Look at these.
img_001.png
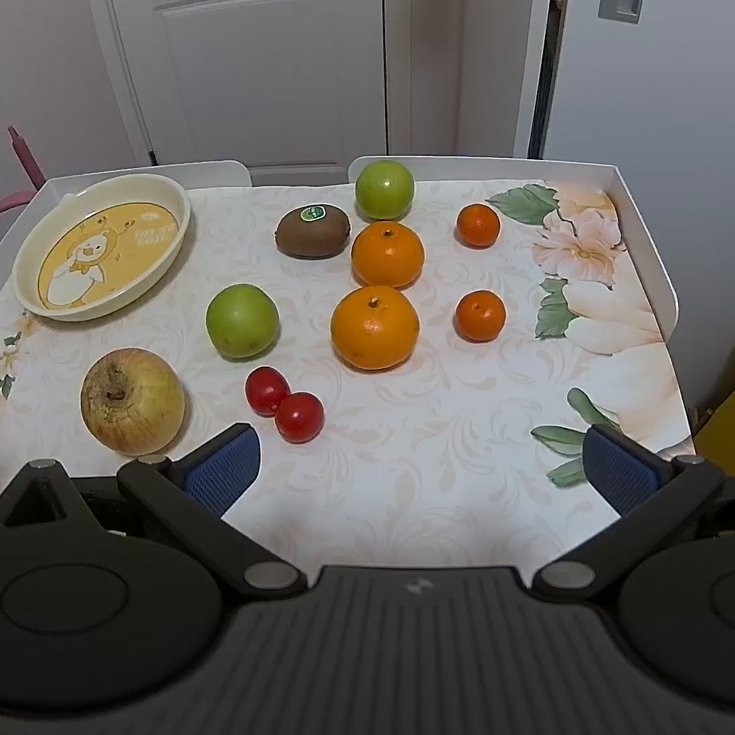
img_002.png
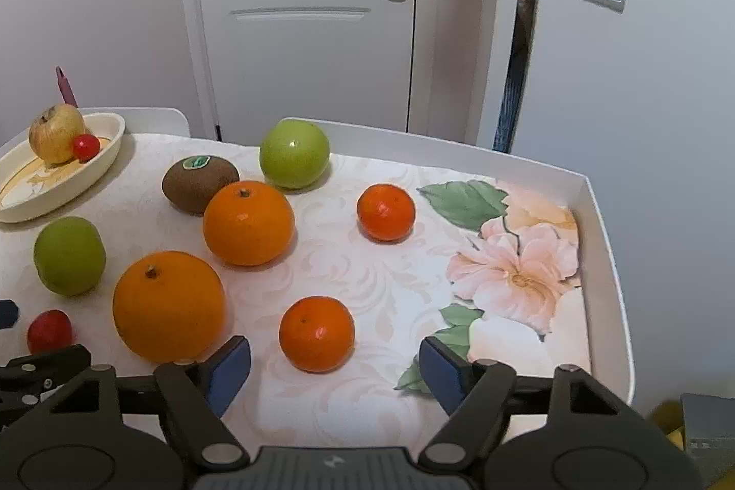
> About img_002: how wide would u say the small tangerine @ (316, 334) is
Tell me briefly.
Looks like 3.6 centimeters.
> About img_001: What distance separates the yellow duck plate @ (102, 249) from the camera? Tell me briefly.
About 44.3 centimeters from the camera.
